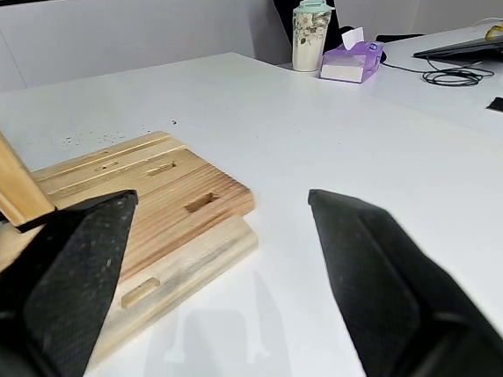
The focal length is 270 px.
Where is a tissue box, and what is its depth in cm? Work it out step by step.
Position in the image: (353, 65)
Endpoints: (323, 59), (379, 63)
Span in the image = √((379 − 323)² + (63 − 59)²) = 56 px
True span ≈ 13.1 cm
Distance from the camera = focal length × true span / span in the image = 270 × 13.1 / 56 = 63.2 cm
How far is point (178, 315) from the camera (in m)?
0.19
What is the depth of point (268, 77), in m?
0.68
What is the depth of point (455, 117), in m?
0.42
